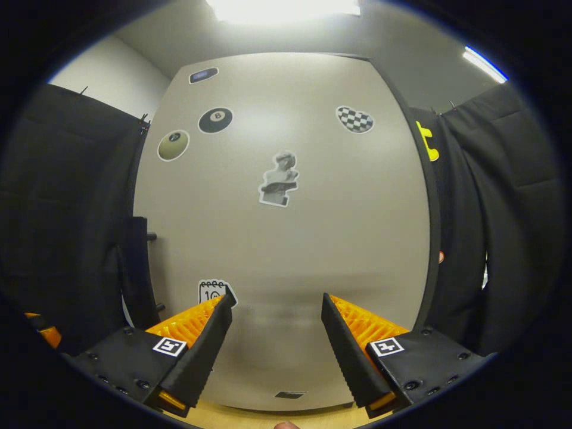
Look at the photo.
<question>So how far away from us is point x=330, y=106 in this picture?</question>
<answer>20.3 cm</answer>
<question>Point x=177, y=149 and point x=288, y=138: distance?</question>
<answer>13.4 cm</answer>
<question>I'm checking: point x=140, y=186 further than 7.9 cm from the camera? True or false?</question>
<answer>true</answer>
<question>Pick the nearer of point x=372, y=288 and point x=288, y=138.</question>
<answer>point x=372, y=288</answer>
